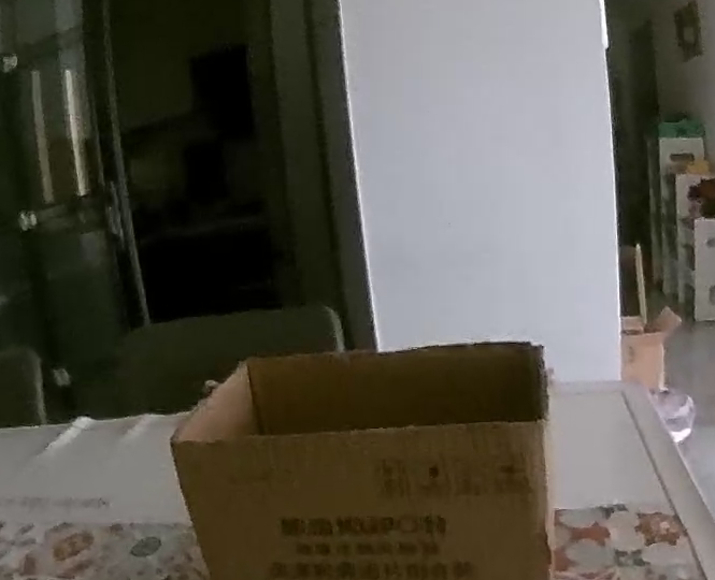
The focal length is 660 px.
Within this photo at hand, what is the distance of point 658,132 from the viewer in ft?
12.507

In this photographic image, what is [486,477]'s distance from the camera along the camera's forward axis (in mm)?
346

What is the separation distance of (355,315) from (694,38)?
3.423 m

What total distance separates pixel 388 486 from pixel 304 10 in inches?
60.65

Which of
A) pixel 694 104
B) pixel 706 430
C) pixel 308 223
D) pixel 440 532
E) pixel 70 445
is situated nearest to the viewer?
pixel 440 532

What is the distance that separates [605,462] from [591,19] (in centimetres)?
115.6

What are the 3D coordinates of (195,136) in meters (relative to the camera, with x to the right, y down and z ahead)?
(-0.454, -0.434, 1.781)

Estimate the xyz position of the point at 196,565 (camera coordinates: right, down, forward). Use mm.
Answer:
(-141, 222, 509)

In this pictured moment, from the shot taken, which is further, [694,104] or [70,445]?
[694,104]

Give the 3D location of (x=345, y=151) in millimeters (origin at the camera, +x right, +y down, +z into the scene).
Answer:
(-33, -323, 1531)

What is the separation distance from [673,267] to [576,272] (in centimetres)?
245.8

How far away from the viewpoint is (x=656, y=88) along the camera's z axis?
4157 mm

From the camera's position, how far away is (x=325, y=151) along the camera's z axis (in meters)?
1.569

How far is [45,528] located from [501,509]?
50.8 cm

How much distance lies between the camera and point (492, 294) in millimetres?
1535

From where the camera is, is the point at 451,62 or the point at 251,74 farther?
the point at 251,74

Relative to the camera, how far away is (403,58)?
4.799 ft

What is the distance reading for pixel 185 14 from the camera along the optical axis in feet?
5.629

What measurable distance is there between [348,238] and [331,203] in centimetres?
12.1

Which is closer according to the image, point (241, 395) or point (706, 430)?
point (241, 395)

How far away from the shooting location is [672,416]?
1.663 metres

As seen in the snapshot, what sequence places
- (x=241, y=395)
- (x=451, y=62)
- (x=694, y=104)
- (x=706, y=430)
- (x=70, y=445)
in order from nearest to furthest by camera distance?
(x=241, y=395)
(x=70, y=445)
(x=451, y=62)
(x=706, y=430)
(x=694, y=104)

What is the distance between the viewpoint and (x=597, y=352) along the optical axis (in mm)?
1517
